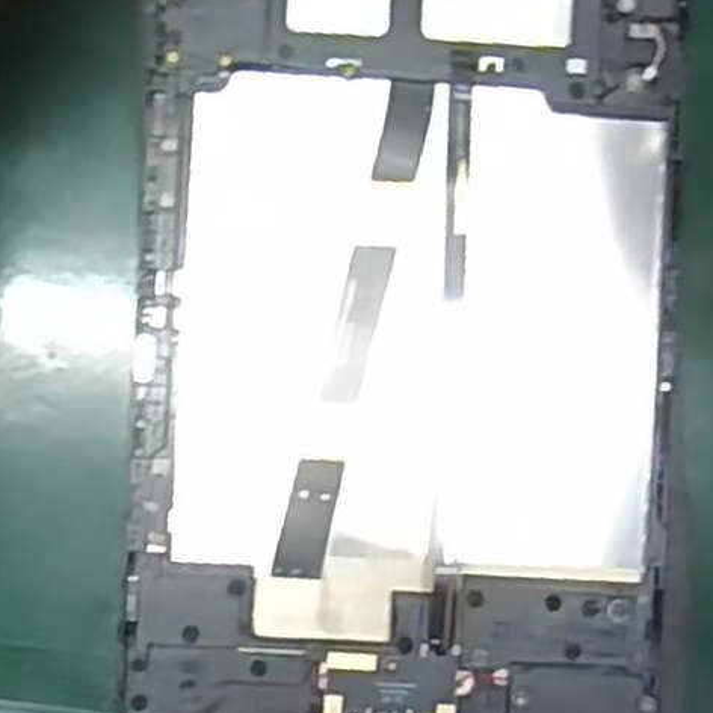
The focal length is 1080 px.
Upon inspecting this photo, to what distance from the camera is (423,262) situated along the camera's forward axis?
30.8 centimetres

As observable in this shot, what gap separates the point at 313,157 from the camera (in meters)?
0.312

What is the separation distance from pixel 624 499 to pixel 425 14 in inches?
5.82

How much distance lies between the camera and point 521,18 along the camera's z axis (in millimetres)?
317

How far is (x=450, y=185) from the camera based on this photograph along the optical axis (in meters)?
0.308

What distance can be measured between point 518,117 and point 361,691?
16.7 centimetres

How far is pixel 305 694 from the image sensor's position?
11.50 inches

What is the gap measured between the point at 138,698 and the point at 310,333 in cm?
11.2

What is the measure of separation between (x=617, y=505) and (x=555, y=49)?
0.429ft

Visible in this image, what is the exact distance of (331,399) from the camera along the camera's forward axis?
302mm

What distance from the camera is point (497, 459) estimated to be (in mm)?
301

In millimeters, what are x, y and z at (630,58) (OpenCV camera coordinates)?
(77, -83, 313)

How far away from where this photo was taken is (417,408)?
30.3cm

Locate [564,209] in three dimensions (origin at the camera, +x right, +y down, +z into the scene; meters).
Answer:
(0.059, -0.041, 0.310)

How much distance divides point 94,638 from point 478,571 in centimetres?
11.7

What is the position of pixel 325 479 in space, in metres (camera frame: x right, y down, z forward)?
(-0.009, 0.035, 0.300)

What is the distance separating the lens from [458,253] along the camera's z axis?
307 millimetres

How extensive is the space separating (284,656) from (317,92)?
0.159m
